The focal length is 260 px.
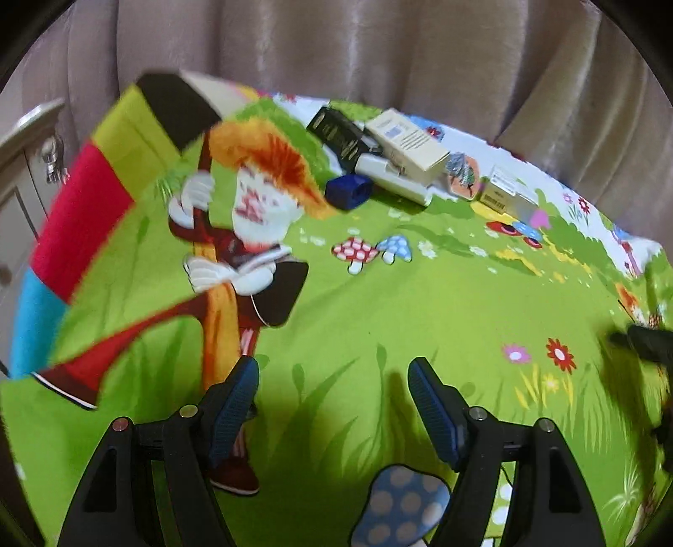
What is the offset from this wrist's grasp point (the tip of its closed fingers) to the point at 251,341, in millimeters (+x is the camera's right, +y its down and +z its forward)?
(-43, -8, 2)

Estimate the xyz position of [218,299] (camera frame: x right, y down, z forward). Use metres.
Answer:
(-0.056, 0.005, 0.120)

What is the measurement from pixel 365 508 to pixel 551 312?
8.77 inches

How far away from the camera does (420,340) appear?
0.148m

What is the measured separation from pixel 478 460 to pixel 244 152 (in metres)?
0.210

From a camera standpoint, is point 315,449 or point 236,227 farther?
point 236,227

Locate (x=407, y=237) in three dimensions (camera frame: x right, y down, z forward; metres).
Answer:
(0.062, -0.044, 0.207)

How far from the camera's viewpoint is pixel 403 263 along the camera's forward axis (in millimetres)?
188

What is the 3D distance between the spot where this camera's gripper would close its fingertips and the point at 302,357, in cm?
1.6

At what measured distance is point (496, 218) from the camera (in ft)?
0.914

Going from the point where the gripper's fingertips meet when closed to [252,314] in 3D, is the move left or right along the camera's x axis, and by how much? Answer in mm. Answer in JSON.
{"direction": "left", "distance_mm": 43}

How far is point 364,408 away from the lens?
11.9cm

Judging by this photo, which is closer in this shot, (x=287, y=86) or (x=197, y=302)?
(x=197, y=302)

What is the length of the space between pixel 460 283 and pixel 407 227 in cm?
7.1

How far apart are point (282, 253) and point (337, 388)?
0.103 m

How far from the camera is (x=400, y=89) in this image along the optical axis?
0.301 m

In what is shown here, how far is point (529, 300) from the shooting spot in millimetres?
183

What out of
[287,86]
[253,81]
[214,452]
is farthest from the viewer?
[287,86]

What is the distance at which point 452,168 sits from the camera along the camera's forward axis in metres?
0.282

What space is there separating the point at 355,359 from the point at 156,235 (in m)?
0.132

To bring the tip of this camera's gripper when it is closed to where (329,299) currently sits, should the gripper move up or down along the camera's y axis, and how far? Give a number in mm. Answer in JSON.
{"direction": "up", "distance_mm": 29}

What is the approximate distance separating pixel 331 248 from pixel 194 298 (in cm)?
11.2

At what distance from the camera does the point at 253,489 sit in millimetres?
86

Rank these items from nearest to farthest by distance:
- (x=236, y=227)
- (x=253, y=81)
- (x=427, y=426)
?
(x=427, y=426)
(x=236, y=227)
(x=253, y=81)

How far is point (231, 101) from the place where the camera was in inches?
5.90

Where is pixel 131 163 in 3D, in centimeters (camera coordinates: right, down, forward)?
(-11.1, -7.0, 9.8)

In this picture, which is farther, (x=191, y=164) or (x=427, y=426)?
(x=191, y=164)
